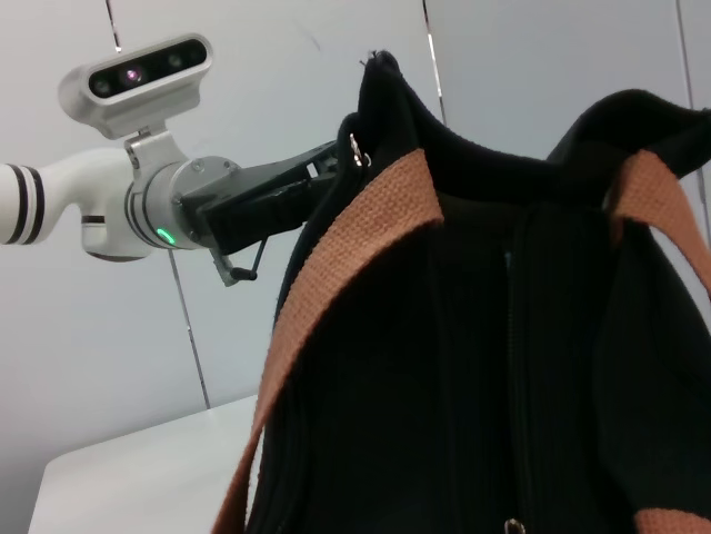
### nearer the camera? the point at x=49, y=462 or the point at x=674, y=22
the point at x=674, y=22

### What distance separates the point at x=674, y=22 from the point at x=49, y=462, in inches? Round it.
32 inches

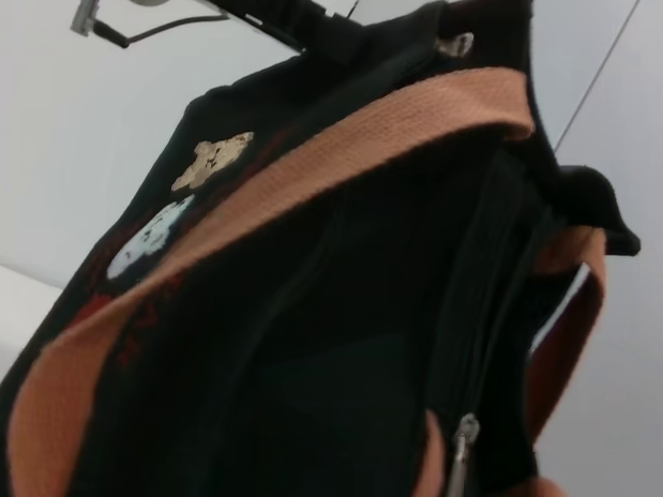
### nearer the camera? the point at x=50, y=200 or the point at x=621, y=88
the point at x=621, y=88

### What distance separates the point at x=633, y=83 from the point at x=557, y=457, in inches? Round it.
15 inches

